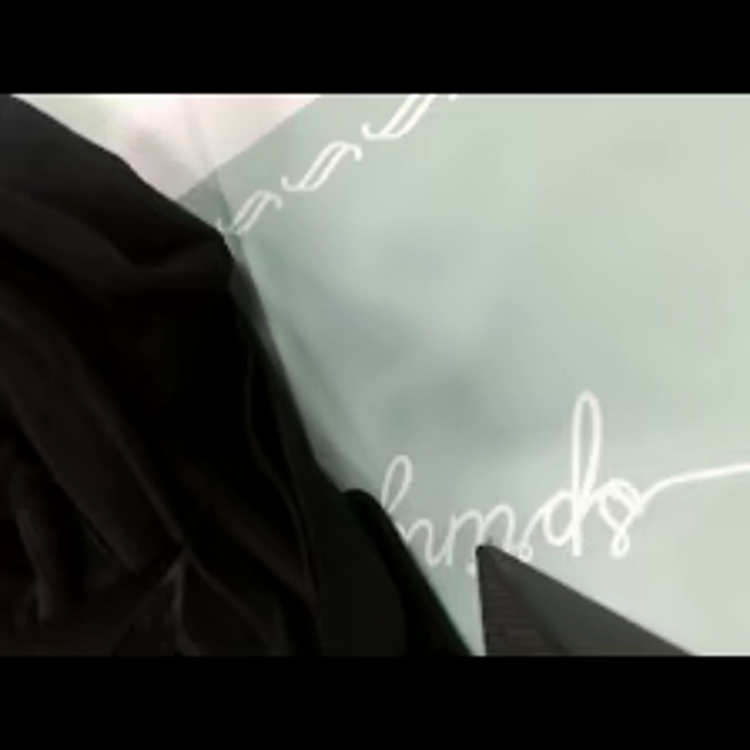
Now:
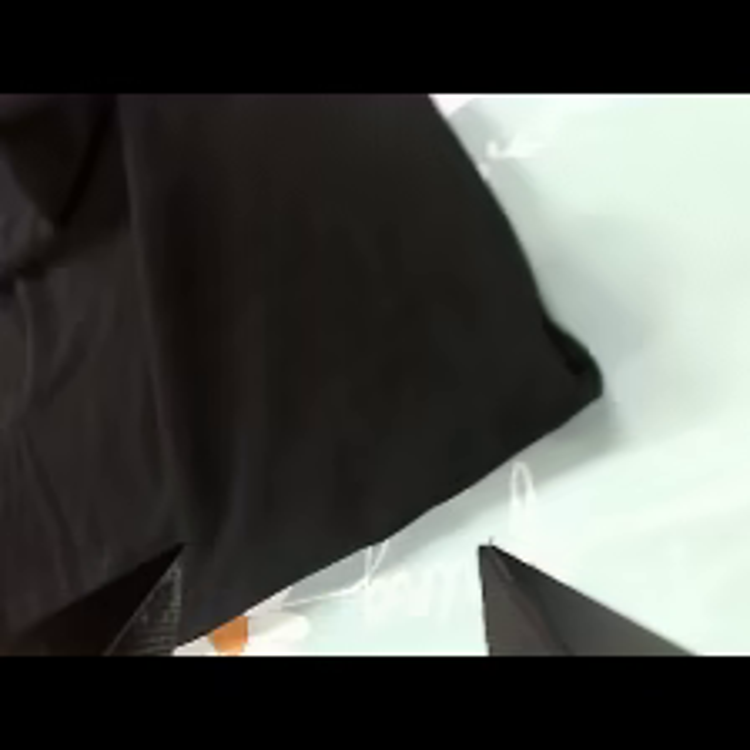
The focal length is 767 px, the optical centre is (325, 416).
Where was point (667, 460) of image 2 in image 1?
out of view
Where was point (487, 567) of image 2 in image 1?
on the gripper
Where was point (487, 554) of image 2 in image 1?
on the gripper
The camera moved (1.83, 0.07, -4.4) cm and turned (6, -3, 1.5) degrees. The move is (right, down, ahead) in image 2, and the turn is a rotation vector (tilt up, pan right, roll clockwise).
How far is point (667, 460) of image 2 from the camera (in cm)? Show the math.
Match in image 1: out of view, so can't triangulate
Estimated depth ~ 22.0 cm
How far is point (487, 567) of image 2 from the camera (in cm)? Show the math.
Match in image 1: it moves with the camera, so can't triangulate
Estimated depth ~ 18.6 cm
